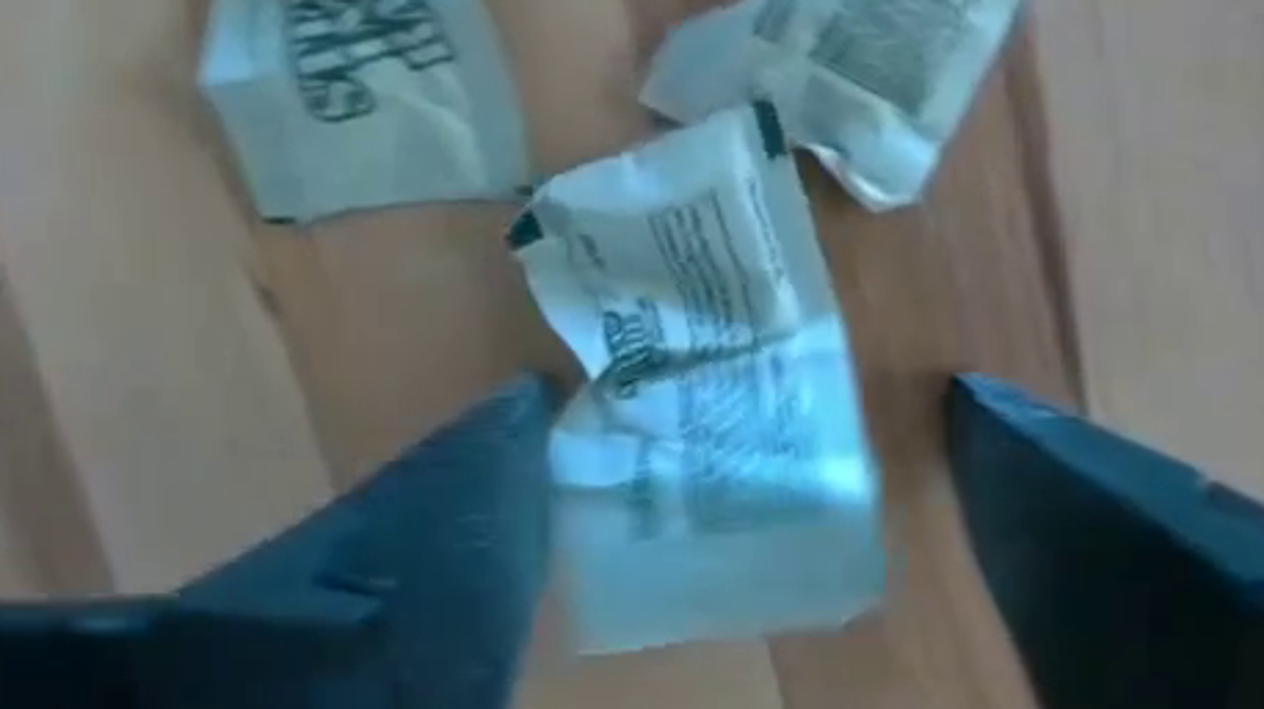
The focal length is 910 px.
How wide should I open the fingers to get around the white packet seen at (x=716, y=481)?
It measures about 3.1 centimeters.
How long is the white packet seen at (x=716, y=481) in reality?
My estimate is 5.4 centimeters.
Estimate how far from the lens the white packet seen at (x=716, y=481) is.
9.6 centimeters, roughly.
